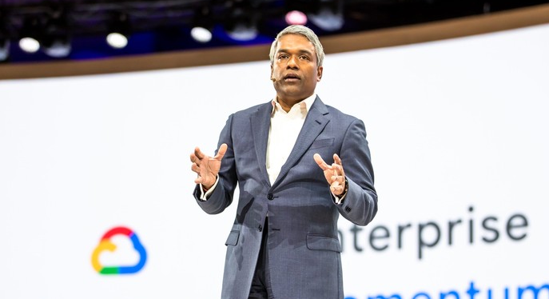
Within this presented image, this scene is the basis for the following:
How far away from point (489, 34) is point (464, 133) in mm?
682

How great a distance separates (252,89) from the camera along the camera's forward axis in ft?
40.7

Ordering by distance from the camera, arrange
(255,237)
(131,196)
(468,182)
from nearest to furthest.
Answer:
(255,237), (468,182), (131,196)

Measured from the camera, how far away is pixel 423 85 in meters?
11.5

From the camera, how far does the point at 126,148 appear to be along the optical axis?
42.9ft

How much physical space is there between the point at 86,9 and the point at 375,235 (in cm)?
490

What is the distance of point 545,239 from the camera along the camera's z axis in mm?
10352

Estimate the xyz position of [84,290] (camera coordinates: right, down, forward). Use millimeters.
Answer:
(-1448, 1074, 12995)

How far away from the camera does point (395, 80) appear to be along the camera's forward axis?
1169 centimetres

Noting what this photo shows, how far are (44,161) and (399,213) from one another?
11.4ft

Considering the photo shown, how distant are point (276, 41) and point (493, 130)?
560cm

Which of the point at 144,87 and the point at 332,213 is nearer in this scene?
the point at 332,213

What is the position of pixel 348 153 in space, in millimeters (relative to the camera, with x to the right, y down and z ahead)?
(236, 14, 5420)

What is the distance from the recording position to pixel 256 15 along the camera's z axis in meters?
14.0

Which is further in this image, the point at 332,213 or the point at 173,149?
the point at 173,149

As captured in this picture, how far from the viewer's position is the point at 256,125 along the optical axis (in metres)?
5.59

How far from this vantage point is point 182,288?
12.4 meters

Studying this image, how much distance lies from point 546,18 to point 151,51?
23.2 ft

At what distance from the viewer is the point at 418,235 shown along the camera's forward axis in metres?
11.2

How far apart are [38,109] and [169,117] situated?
142 centimetres

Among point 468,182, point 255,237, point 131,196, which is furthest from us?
point 131,196

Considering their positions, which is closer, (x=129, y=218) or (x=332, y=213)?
(x=332, y=213)

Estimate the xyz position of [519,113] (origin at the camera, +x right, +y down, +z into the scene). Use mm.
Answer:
(1541, -224, 10781)
